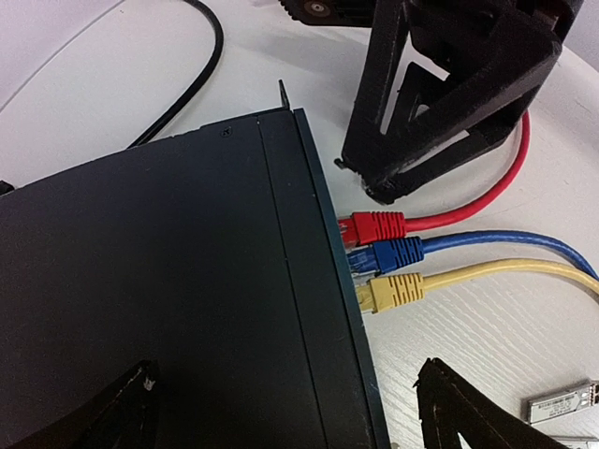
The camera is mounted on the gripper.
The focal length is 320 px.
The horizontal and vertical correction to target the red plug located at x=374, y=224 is 34 mm to the right and 32 mm up.
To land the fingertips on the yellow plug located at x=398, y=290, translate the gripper 41 mm to the right, 13 mm up and 32 mm forward.
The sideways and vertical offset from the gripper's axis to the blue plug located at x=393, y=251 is 41 mm to the right and 23 mm up.
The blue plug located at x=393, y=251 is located 65 mm from the end effector's fingertips.
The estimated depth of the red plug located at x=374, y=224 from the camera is 126 mm.
